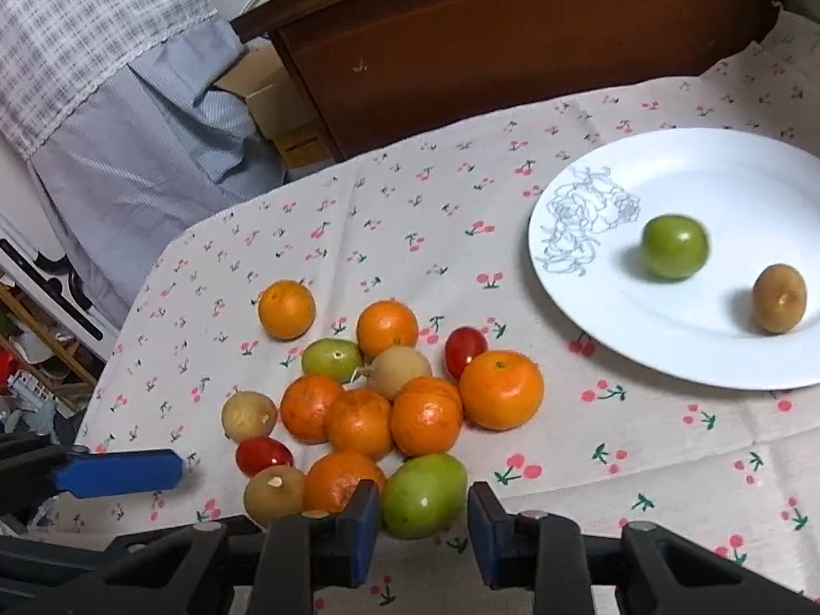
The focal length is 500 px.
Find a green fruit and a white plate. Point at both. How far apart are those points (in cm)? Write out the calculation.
Green fruit: pixel (424, 494), depth ≈ 14.4 cm
White plate: pixel (768, 203), depth ≈ 21.8 cm
Gap across the image ≈ 23.6 cm
Depth gap = 21.8 − 14.4 = 7.4 cm
Straight-line distance = √(gap across the image² + depth gap²) = √(23.6² + 7.4²) = 24.7 cm
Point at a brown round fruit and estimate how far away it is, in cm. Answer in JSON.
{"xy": [779, 293], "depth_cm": 16.1}
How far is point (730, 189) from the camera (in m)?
0.234
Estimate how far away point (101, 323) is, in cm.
80.2
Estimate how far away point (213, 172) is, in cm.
59.8
